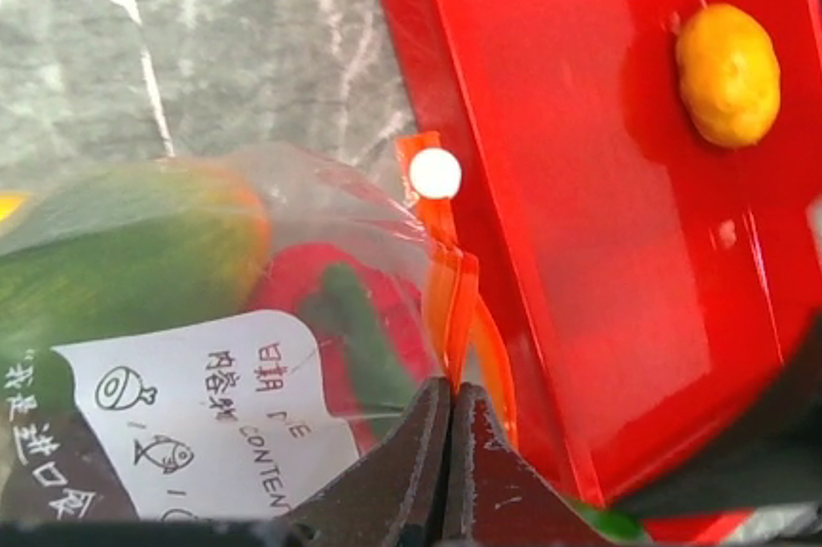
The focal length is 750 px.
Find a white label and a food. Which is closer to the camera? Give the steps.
White label: at (211, 420), depth: about 18.4 cm
Food: at (726, 50), depth: about 46.6 cm
Compare the depths: 18.4 < 46.6
Answer: white label
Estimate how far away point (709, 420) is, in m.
0.527
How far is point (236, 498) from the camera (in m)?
0.183
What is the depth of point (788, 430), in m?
0.204
